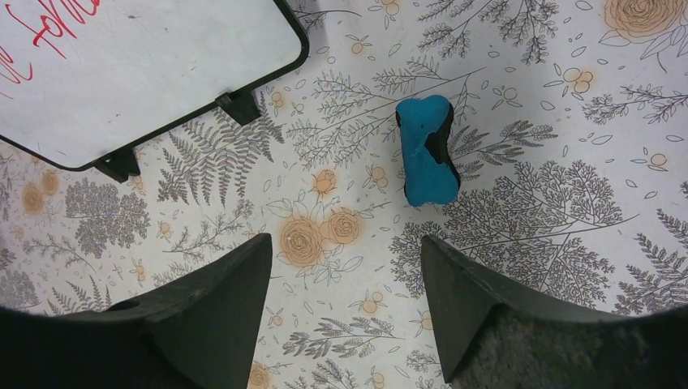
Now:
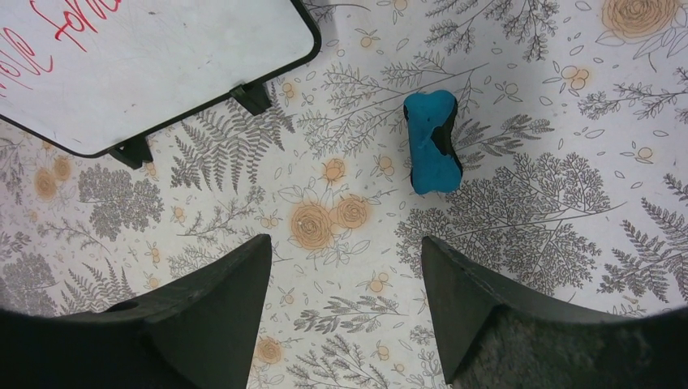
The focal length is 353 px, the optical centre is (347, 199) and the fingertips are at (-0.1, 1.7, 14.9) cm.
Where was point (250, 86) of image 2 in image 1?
[237, 94]
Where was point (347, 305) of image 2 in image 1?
[339, 327]
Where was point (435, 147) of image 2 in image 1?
[429, 155]
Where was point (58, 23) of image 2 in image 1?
[35, 28]
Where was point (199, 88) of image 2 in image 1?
[184, 97]
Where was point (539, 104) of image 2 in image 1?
[540, 110]
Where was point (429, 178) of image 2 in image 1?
[424, 188]
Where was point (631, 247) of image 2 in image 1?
[648, 263]
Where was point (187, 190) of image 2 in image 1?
[173, 205]
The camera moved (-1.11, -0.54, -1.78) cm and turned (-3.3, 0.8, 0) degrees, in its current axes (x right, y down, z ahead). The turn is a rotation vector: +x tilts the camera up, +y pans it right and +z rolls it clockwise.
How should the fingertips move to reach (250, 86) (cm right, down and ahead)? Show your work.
Match in image 1: (237, 94)
Lens distortion: small
Without the rotation = (237, 94) rotated by (3.3, -0.8, 0) degrees = (229, 71)
Parallax in x = 229 - 250 = -21 px
Pixels from centre = 229 - 347 = -118 px
Depth = (focal length · move right - pixels from centre · move ahead) / parallax = (353 · (-1.11) - (-118) · (-1.78)) / (-21) = (-391.83 - 210.04) / (-21) = -601.87 / (-21) = 28.7 cm
Right of the camera = (x - centre x) · depth / focal length = (250 - 347) · 28.7 / 353 = -7.9 cm
Down from the camera = (y - centre y) · depth / focal length = (86 - 199) · 28.7 / 353 = -9.2 cm
From the fingertips = (right, down, depth) - fingertips = (-7.9, -9.2, 28.7) - (-0.1, 1.7, 14.9) = (-7.8, -10.9, 13.8) cm
Would the fingertips close on that exact spot? no
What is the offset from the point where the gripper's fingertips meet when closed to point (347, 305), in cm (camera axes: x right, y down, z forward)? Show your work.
Match in image 1: (339, 327)
Lens distortion: small
Without the rotation = (339, 327) rotated by (3.3, -0.8, 0) degrees = (334, 304)
Parallax in x = 334 - 347 = -13 px
Pixels from centre = 334 - 347 = -13 px
Depth = (focal length · move right - pixels from centre · move ahead) / parallax = (353 · (-1.11) - (-13) · (-1.78)) / (-13) = (-391.83 - 23.14) / (-13) = -414.97 / (-13) = 31.9 cm
Right of the camera = (x - centre x) · depth / focal length = (347 - 347) · 31.9 / 353 = 0.0 cm
Down from the camera = (y - centre y) · depth / focal length = (305 - 199) · 31.9 / 353 = 9.6 cm
From the fingertips = (right, down, depth) - fingertips = (0.0, 9.6, 31.9) - (-0.1, 1.7, 14.9) = (0.1, 7.9, 17.0) cm
Would the fingertips close on that exact spot? no
